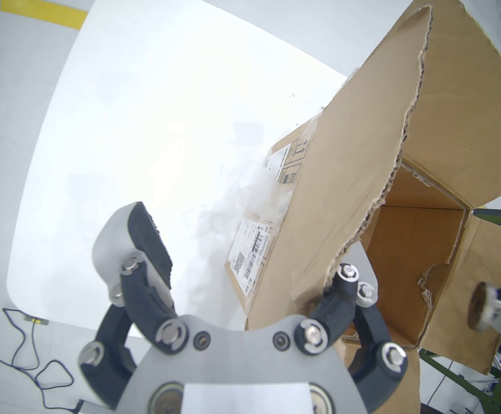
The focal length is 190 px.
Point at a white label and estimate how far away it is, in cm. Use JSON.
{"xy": [253, 236], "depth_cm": 25.4}
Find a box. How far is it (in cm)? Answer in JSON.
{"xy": [395, 202], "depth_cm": 35.8}
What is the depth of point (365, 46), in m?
1.118
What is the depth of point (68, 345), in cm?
79.6
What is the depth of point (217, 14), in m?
0.305
